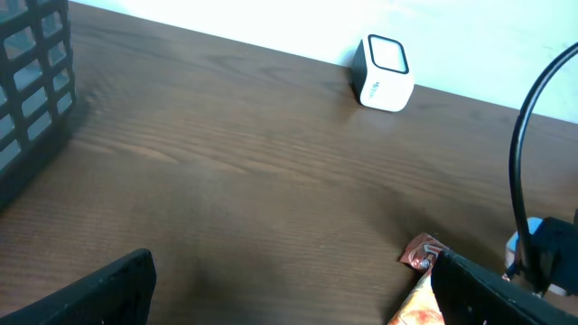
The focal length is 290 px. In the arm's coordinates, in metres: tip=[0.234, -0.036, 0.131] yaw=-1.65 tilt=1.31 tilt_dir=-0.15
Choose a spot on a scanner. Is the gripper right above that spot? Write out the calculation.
Scanner: pixel (384, 72)
Where the gripper would land: below the image
Error right in the image ≈ 0.177 m
Error up in the image ≈ 0.404 m
Image right, in the arm's axes = (cos(yaw), sin(yaw)) = (cos(-1.65), sin(-1.65)) = (-0.079, -0.997)
Image up, in the arm's axes = (-sin(yaw), cos(yaw)) = (0.997, -0.079)
Move = error right · image right + error up · image up = 0.177 · (-0.079, -0.997) + 0.404 · (0.997, -0.079) = (0.389, -0.208) m
Target = tip + move = (0.234, -0.036) + (0.389, -0.208) = (0.623, -0.244) m
Length of the move = √(0.389² + (-0.208)²) = 0.441 m
Lined up (within 0.02 m)? 0.441 ≥ 0.02, so no
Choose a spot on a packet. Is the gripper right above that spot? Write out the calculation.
Packet: pixel (422, 260)
Where the gripper would land: below the image
Error right in the image ≈ 0.170 m
Error up in the image ≈ 0.101 m
Image right, in the arm's axes = (cos(yaw), sin(yaw)) = (cos(-1.65), sin(-1.65)) = (-0.079, -0.997)
Image up, in the arm's axes = (-sin(yaw), cos(yaw)) = (0.997, -0.079)
Move = error right · image right + error up · image up = 0.170 · (-0.079, -0.997) + 0.101 · (0.997, -0.079) = (0.087, -0.177) m
Target = tip + move = (0.234, -0.036) + (0.087, -0.177) = (0.321, -0.213) m
Length of the move = √(0.087² + (-0.177)²) = 0.197 m
Lined up (within 0.02 m)? 0.197 ≥ 0.02, so no
